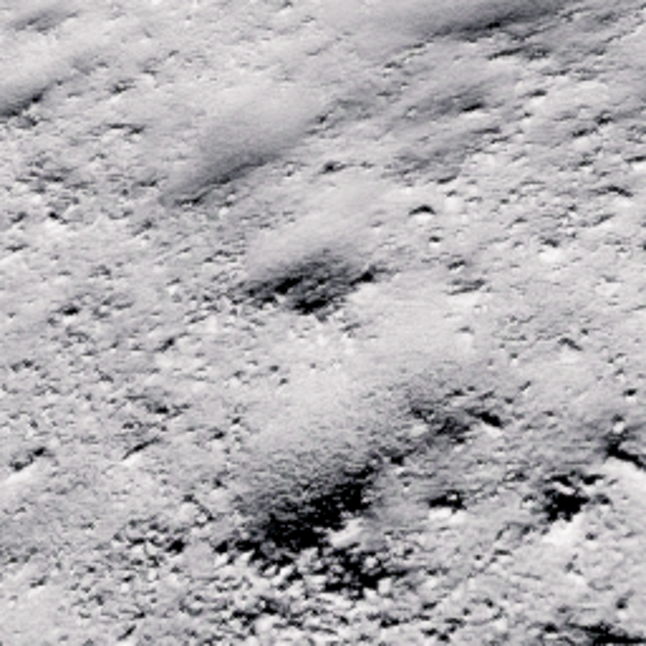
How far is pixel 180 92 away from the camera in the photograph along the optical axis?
5.20 m

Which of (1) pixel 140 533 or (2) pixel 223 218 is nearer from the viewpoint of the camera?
(1) pixel 140 533

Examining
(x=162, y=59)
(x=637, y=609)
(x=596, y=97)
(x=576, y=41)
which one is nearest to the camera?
(x=637, y=609)

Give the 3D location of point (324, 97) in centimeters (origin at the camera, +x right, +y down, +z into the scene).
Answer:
(1, -133, 456)

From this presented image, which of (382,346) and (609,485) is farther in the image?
(382,346)

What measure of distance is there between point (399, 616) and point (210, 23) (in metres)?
4.26

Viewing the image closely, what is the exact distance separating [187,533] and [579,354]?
5.08ft

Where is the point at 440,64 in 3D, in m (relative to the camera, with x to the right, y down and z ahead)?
(0.65, -1.44, 4.26)

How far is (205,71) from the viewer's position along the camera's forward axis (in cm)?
522

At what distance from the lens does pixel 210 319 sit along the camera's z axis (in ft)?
12.5

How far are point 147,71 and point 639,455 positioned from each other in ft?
13.8

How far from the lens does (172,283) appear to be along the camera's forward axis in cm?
410

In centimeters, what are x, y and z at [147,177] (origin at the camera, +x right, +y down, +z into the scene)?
(-106, -90, 484)

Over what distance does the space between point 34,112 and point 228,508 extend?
146 inches

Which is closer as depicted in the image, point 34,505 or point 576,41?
point 34,505

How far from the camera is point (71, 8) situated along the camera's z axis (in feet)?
20.7

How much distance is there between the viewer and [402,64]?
4.42 metres

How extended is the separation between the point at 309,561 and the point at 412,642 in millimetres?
449

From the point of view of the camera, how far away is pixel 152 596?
122 inches

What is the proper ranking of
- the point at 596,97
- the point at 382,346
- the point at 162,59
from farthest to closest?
the point at 162,59, the point at 596,97, the point at 382,346

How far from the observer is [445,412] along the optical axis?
9.79 feet

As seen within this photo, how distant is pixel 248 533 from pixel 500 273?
133 centimetres

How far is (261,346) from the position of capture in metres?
3.57
